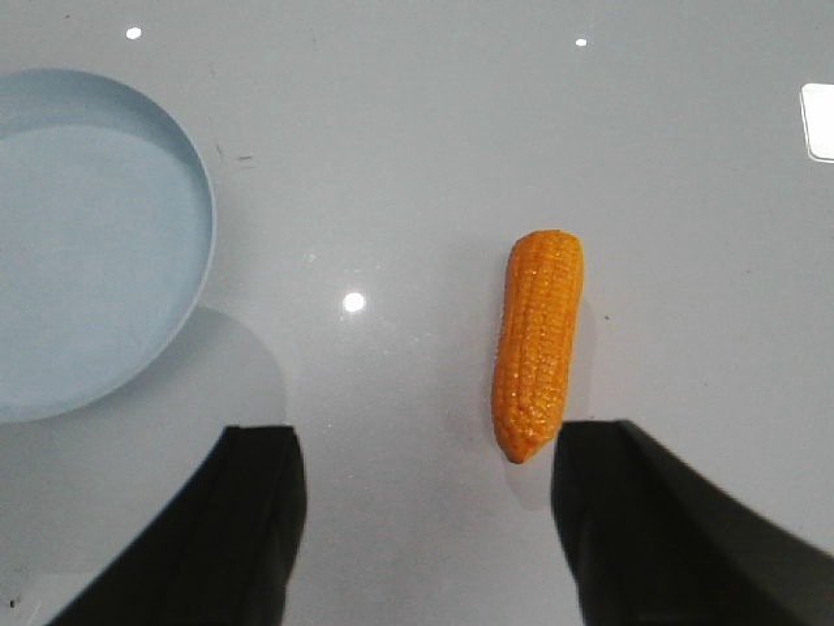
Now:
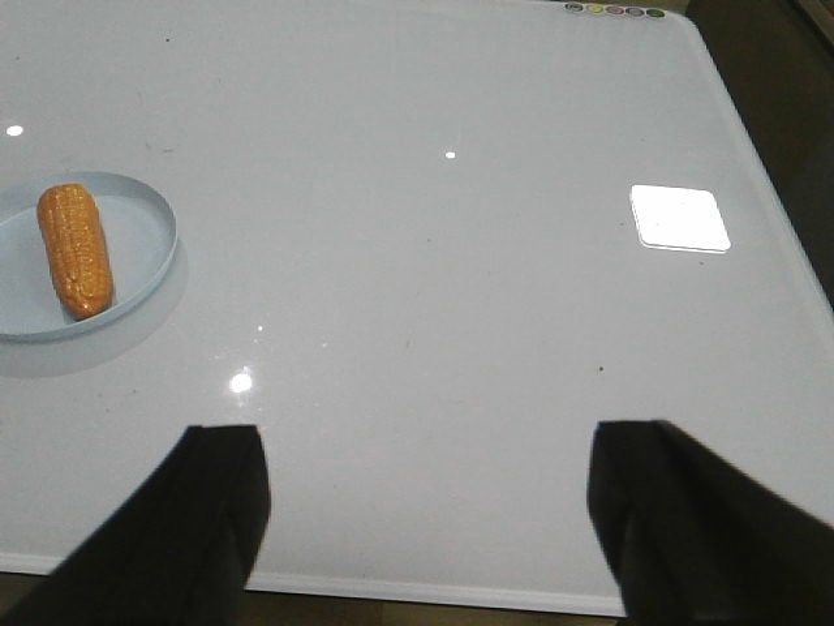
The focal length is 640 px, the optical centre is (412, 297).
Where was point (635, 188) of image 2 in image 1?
out of view
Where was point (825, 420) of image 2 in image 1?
out of view
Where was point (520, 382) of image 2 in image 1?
hidden
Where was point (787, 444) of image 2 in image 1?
out of view
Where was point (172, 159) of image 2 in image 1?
[248, 173]
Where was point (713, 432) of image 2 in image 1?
out of view
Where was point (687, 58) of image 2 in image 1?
out of view
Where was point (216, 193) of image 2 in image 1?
[304, 230]
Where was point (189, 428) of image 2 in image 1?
on the gripper
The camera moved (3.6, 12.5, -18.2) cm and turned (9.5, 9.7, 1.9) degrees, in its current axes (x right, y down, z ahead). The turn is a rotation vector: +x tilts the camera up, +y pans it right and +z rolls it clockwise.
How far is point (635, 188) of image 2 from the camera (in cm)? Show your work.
Match in image 1: out of view, so can't triangulate
Depth by eye: about 64.0 cm
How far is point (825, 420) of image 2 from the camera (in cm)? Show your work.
Match in image 1: out of view, so can't triangulate
Depth by eye: about 47.7 cm
